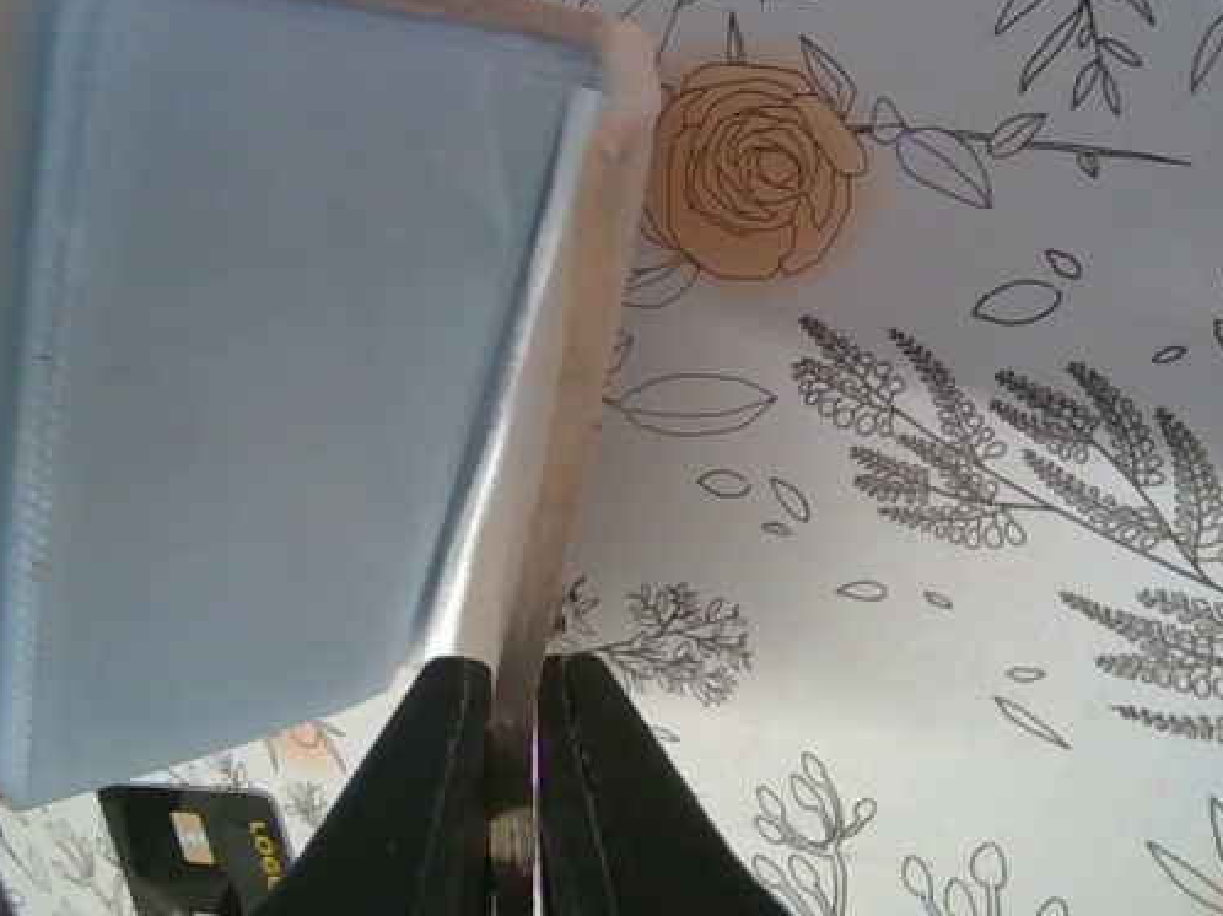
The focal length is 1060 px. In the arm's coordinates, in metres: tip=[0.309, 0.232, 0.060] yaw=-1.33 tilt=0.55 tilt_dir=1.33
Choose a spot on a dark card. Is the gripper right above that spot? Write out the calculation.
Dark card: at (195, 836)
Going straight down, the gripper lands at: (721, 522)
Gap right in the picture ≈ -0.107 m
Gap up in the picture ≈ -0.087 m
Picture right, in the arm's axes = (cos(yaw), sin(yaw)) = (cos(-1.33), sin(-1.33)) = (0.238, -0.971)
Picture up, in the arm's axes = (-sin(yaw), cos(yaw)) = (0.971, 0.238)
Move = gap right × picture right + gap up × picture up = -0.107 × (0.238, -0.971) + (-0.087) × (0.971, 0.238) = (-0.110, 0.083) m
Target = tip + move = (0.309, 0.232) + (-0.110, 0.083) = (0.199, 0.315) m
Distance to move = √((-0.110)² + 0.083²) = 0.138 m
Lined up (within 0.02 m)? 0.138 ≥ 0.02, so no
